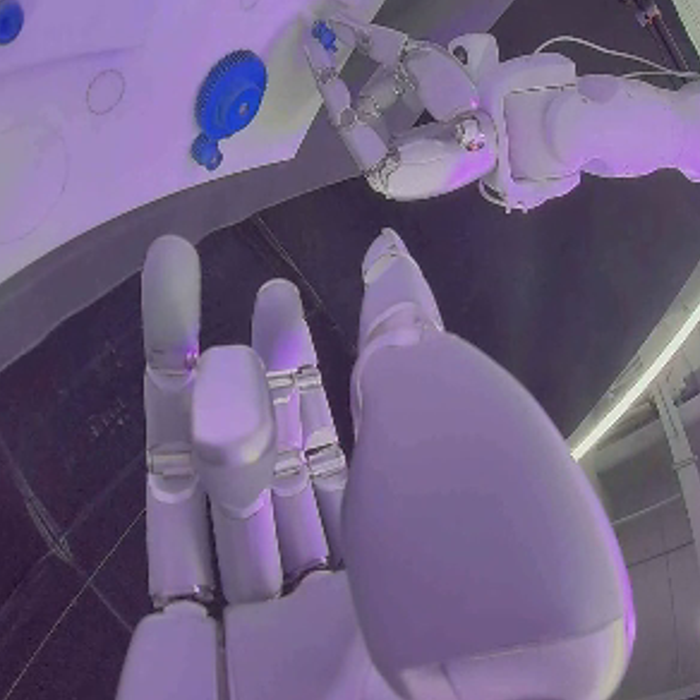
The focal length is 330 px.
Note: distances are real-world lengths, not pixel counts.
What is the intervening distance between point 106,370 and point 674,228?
1831 millimetres

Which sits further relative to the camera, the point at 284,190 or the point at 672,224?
the point at 672,224

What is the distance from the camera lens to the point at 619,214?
855 millimetres

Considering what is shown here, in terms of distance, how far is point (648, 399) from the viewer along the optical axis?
204.6 cm

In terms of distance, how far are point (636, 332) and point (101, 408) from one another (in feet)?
5.555

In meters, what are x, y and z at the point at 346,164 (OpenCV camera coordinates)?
(-0.011, -0.265, 0.546)

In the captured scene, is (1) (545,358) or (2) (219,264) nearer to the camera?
(2) (219,264)

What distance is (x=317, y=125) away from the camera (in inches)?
14.70

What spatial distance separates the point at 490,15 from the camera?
0.441 meters

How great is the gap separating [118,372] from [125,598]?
1.289 feet

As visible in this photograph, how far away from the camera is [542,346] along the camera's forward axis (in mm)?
1047

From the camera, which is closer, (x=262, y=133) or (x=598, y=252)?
(x=262, y=133)

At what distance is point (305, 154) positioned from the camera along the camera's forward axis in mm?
410

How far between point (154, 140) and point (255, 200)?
0.669ft

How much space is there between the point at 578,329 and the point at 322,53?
116.1 cm

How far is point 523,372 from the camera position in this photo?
1080 mm

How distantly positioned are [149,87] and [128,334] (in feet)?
2.269

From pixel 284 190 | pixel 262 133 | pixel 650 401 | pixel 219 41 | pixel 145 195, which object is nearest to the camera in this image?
pixel 219 41

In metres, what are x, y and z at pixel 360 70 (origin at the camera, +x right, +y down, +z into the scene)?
(0.006, -0.269, 0.339)

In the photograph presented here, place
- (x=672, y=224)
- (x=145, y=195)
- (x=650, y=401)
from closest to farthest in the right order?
(x=145, y=195), (x=672, y=224), (x=650, y=401)

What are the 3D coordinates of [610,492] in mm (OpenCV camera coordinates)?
(2226, 981, 2102)

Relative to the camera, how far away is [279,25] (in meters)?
0.200

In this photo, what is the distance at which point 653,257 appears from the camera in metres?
0.856
